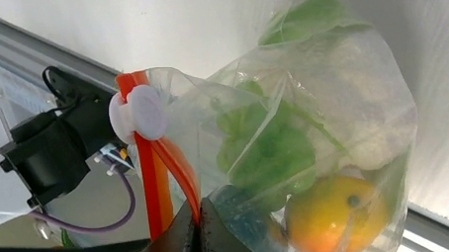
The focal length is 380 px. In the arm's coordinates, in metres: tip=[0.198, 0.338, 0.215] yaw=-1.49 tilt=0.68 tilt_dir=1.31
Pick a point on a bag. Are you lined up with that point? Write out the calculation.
Bag: at (373, 88)
Going straight down, the gripper lands at: (342, 63)
Error right in the image ≈ 0.025 m
Error up in the image ≈ -0.013 m
Image right, in the arm's axes = (cos(yaw), sin(yaw)) = (cos(-1.49), sin(-1.49)) = (0.081, -0.997)
Image up, in the arm's axes = (-sin(yaw), cos(yaw)) = (0.997, 0.081)
Move = error right · image right + error up · image up = 0.025 · (0.081, -0.997) + (-0.013) · (0.997, 0.081) = (-0.011, -0.026) m
New position = tip + move = (0.198, 0.338) + (-0.011, -0.026) = (0.187, 0.312) m
Length of the move = √((-0.011)² + (-0.026)²) = 0.028 m
Lined up (within 0.02 m)? 0.028 ≥ 0.02, so no
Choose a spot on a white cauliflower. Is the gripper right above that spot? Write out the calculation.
White cauliflower: at (354, 135)
Going straight down, the gripper lands at: (342, 63)
Error right in the image ≈ 0.026 m
Error up in the image ≈ -0.042 m
Image right, in the arm's axes = (cos(yaw), sin(yaw)) = (cos(-1.49), sin(-1.49)) = (0.081, -0.997)
Image up, in the arm's axes = (-sin(yaw), cos(yaw)) = (0.997, 0.081)
Move = error right · image right + error up · image up = 0.026 · (0.081, -0.997) + (-0.042) · (0.997, 0.081) = (-0.040, -0.029) m
New position = tip + move = (0.198, 0.338) + (-0.040, -0.029) = (0.158, 0.309) m
Length of the move = √((-0.040)² + (-0.029)²) = 0.049 m
Lined up (within 0.02 m)? 0.049 ≥ 0.02, so no
